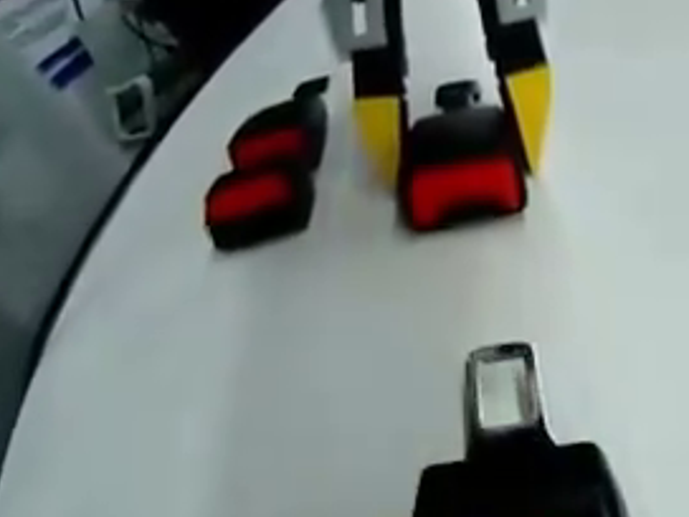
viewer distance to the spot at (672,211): 19cm
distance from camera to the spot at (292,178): 25cm
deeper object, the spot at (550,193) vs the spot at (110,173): the spot at (110,173)
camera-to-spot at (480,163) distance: 20cm
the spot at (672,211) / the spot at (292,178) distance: 17cm
